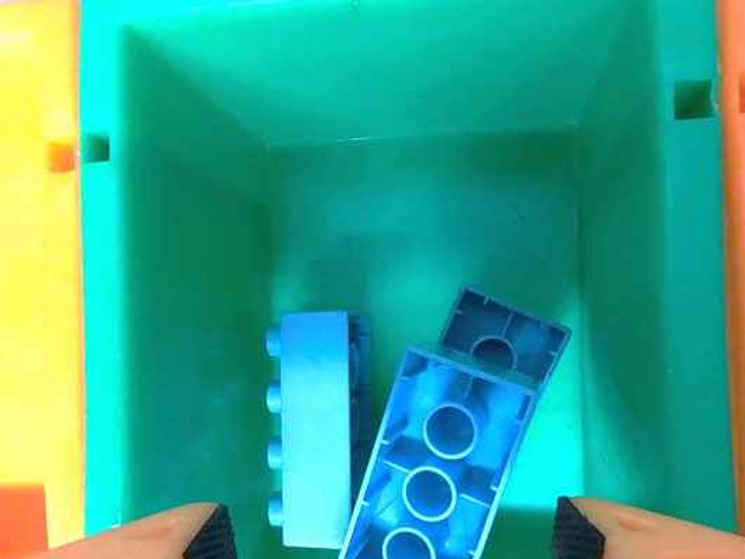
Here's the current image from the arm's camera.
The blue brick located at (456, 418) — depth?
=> around 13.0 centimetres
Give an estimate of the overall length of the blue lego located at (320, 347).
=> around 6.2 centimetres
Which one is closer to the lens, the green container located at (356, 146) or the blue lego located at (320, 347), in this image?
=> the blue lego
